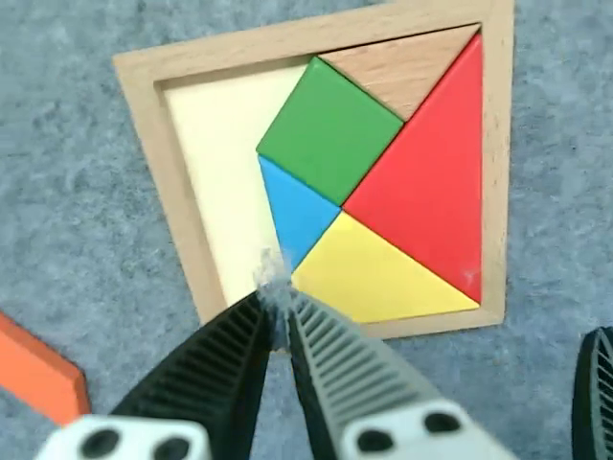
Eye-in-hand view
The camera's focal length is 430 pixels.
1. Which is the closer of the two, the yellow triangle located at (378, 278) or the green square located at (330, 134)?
The green square
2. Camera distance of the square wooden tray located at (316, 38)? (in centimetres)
12.8 cm
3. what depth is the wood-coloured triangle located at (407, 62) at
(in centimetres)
13.0 cm
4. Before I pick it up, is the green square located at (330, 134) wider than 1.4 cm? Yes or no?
Yes
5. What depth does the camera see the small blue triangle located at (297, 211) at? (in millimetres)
150 mm
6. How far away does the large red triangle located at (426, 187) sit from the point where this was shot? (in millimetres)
146 mm
